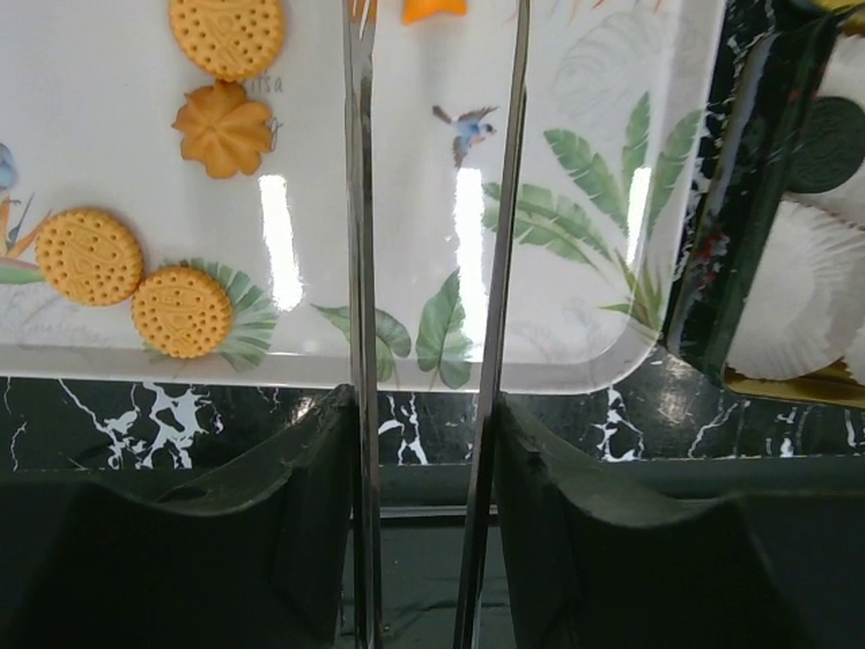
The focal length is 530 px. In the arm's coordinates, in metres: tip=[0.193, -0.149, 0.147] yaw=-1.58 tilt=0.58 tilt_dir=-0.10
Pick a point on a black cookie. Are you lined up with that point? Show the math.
Black cookie: at (830, 154)
Going straight down, the gripper lands at: (415, 294)
Offset right in the image: about 0.203 m
Offset up in the image: about 0.073 m
Image right, in the arm's axes = (cos(yaw), sin(yaw)) = (cos(-1.58), sin(-1.58)) = (-0.009, -1.000)
Image up, in the arm's axes = (-sin(yaw), cos(yaw)) = (1.000, -0.009)
Move = offset right * image right + offset up * image up = 0.203 * (-0.009, -1.000) + 0.073 * (1.000, -0.009) = (0.071, -0.204) m
Target = tip + move = (0.193, -0.149) + (0.071, -0.204) = (0.264, -0.353) m
Distance to move = sqrt(0.071^2 + (-0.204)^2) = 0.216 m
Lined up (within 0.02 m)? 0.216 >= 0.02, so no
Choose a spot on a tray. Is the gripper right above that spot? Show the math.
Tray: at (97, 81)
Going straight down, the gripper lands at: (415, 294)
Offset right in the image: about -0.144 m
Offset up in the image: about 0.099 m
Image right, in the arm's axes = (cos(yaw), sin(yaw)) = (cos(-1.58), sin(-1.58)) = (-0.009, -1.000)
Image up, in the arm's axes = (-sin(yaw), cos(yaw)) = (1.000, -0.009)
Move = offset right * image right + offset up * image up = -0.144 * (-0.009, -1.000) + 0.099 * (1.000, -0.009) = (0.100, 0.143) m
Target = tip + move = (0.193, -0.149) + (0.100, 0.143) = (0.293, -0.006) m
Distance to move = sqrt(0.100^2 + 0.143^2) = 0.174 m
Lined up (within 0.02 m)? 0.174 >= 0.02, so no
